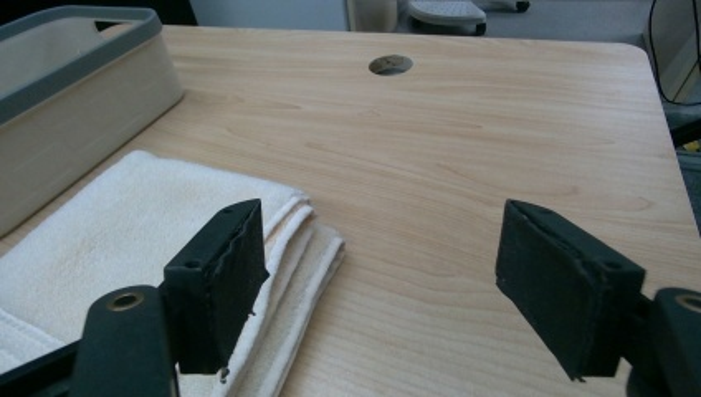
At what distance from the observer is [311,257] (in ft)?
0.663

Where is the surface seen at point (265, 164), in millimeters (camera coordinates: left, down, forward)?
(72, -28, 306)

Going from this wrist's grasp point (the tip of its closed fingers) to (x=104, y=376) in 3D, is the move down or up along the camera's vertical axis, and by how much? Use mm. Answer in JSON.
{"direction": "down", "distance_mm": 18}

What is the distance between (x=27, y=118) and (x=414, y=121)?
0.308 meters

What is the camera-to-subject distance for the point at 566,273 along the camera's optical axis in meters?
0.070

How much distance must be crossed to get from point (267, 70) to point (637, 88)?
37.9 centimetres

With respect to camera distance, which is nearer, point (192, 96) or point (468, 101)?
point (468, 101)

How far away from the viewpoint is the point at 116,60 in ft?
1.059

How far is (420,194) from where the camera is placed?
0.849 feet

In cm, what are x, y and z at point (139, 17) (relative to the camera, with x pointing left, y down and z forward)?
(22.2, -19.1, 37.6)

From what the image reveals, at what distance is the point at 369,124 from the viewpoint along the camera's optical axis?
32.8 centimetres

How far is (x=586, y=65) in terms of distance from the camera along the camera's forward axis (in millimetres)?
354

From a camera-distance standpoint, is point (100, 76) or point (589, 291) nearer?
point (589, 291)

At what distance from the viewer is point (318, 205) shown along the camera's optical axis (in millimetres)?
264

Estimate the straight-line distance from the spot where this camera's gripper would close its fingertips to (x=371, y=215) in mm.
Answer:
139

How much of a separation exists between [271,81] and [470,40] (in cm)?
23.8

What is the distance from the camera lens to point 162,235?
199mm

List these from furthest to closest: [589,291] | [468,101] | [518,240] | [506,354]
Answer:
[468,101] > [506,354] > [518,240] > [589,291]

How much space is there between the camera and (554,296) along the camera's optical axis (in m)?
0.074

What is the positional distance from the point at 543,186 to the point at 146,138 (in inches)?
14.25

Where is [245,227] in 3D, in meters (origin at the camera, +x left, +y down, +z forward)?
(0.024, 0.007, 0.084)

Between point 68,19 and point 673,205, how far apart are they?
2.008ft

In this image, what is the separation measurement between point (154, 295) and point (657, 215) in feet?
0.901

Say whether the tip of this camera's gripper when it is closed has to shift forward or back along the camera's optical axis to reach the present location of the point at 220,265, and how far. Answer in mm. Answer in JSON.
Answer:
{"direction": "back", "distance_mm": 43}

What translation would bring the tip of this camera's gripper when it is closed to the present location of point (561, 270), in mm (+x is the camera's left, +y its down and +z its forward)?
(-33, 8, -41)

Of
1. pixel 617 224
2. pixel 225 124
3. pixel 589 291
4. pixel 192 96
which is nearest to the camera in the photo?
pixel 589 291

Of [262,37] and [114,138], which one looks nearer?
[114,138]
